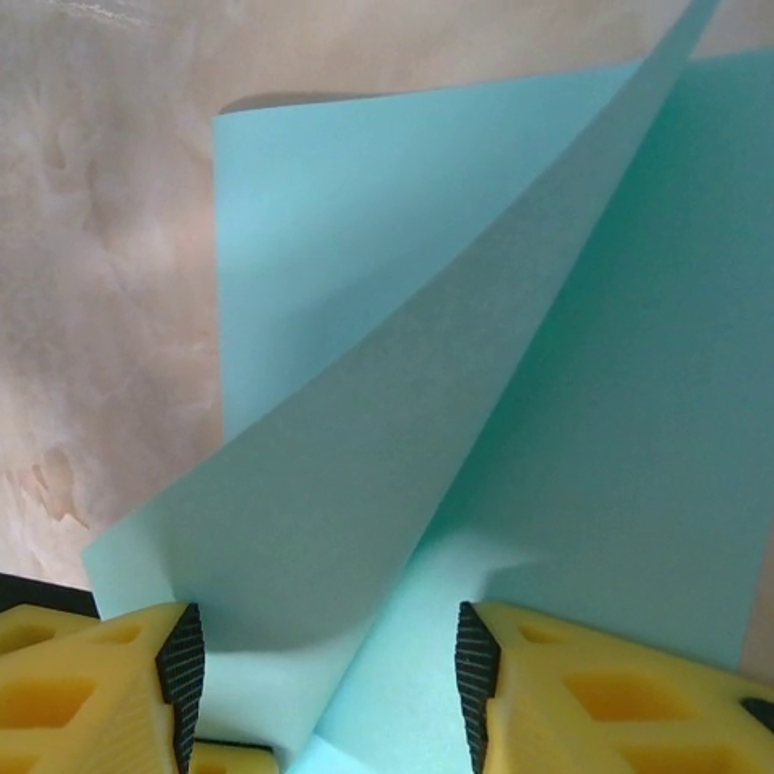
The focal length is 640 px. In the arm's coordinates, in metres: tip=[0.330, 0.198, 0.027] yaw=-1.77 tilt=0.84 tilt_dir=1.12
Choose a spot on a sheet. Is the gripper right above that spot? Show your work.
Sheet: pixel (344, 323)
Spot straight below the gripper: (353, 621)
Error right in the picture ≈ -0.015 m
Error up in the picture ≈ 0.043 m
Picture right, in the arm's axes = (cos(yaw), sin(yaw)) = (cos(-1.77), sin(-1.77)) = (-0.198, -0.980)
Picture up, in the arm's axes = (-sin(yaw), cos(yaw)) = (0.980, -0.198)
Move = error right * picture right + error up * picture up = -0.015 * (-0.198, -0.980) + 0.043 * (0.980, -0.198) = (0.045, 0.006) m
Target = tip + move = (0.330, 0.198) + (0.045, 0.006) = (0.375, 0.204) m
Distance to move = sqrt(0.045^2 + 0.006^2) = 0.045 m
Lined up (within 0.02 m)? 0.045 >= 0.02, so no
